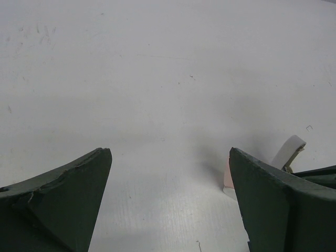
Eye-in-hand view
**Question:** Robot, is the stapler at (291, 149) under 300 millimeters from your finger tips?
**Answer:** Yes.

